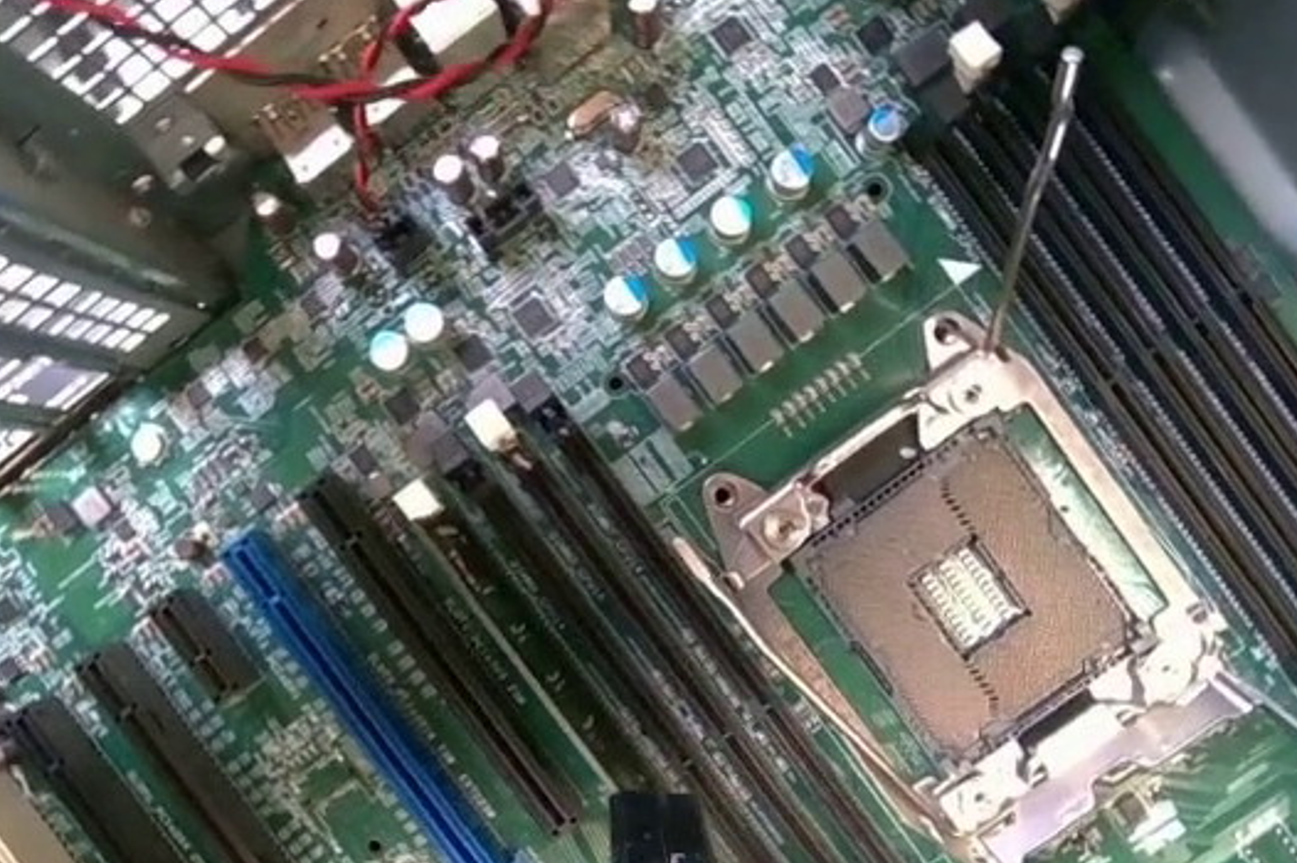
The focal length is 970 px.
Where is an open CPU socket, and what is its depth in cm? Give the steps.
Location: (980, 593)
Edges: (846, 438), (1105, 796)
Span in pixels = sqrt((1105 - 846)^2 + (796 - 438)^2) = 442 px
True span ≈ 8.9 cm
Distance from the camera = focal length * true span / span in pixels = 970 * 8.9 / 442 = 19.5 cm
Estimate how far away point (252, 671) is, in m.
0.209
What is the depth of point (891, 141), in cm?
19.1
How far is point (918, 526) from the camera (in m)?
0.200
